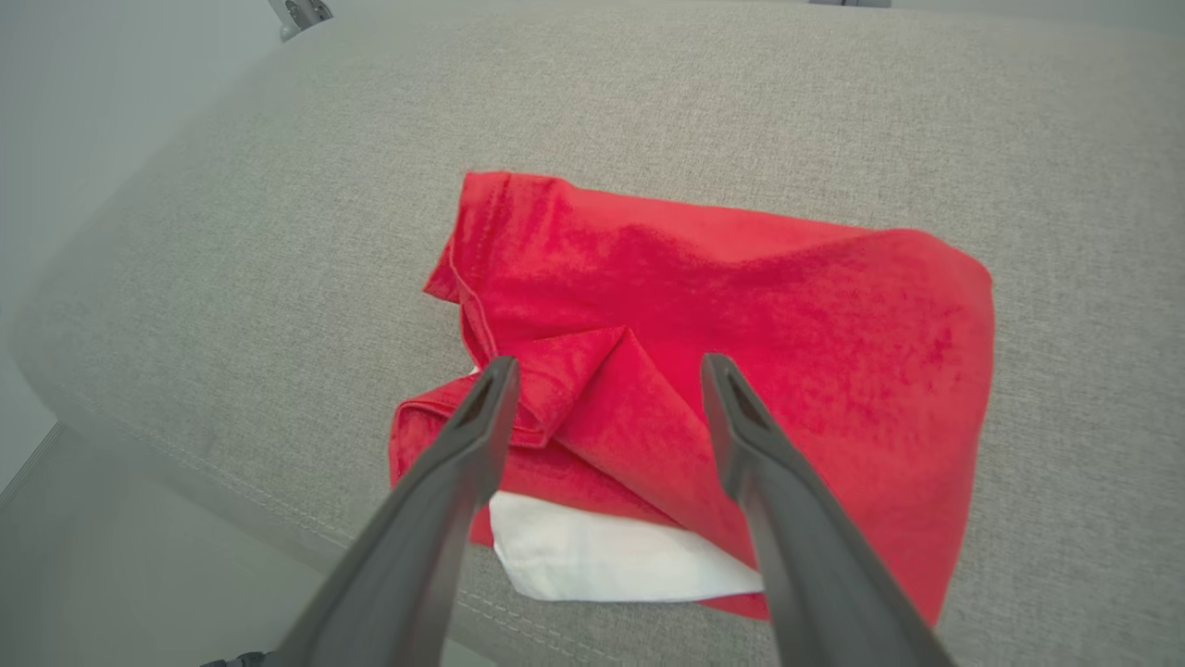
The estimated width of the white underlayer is 3 cm.
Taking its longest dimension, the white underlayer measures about 10 cm.
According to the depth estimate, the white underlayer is 17 cm from the camera.
